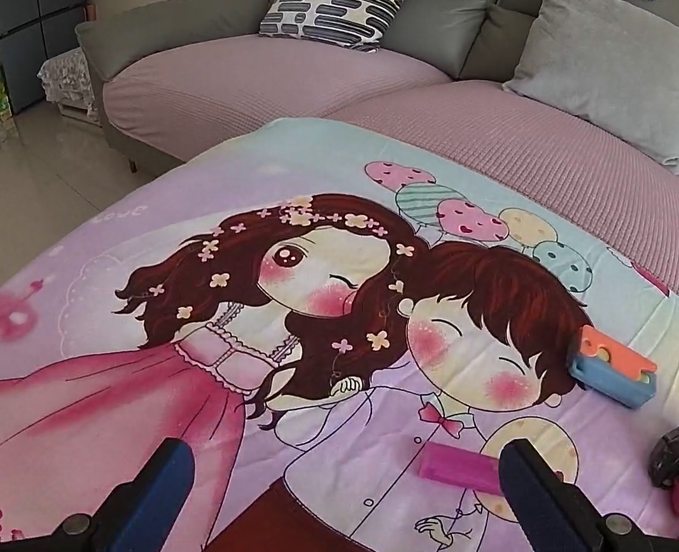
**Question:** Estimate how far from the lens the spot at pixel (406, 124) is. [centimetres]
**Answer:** 48.8 cm.

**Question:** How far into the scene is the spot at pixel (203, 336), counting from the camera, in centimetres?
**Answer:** Roughly 22.0 cm from the viewpoint.

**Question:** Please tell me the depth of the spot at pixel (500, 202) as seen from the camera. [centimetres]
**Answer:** Close to 34.6 cm.

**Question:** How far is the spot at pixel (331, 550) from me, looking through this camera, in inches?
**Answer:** 5.5 in from the camera.

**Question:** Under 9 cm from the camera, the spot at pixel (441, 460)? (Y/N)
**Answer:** N

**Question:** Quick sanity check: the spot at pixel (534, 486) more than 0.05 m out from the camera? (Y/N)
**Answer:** Y

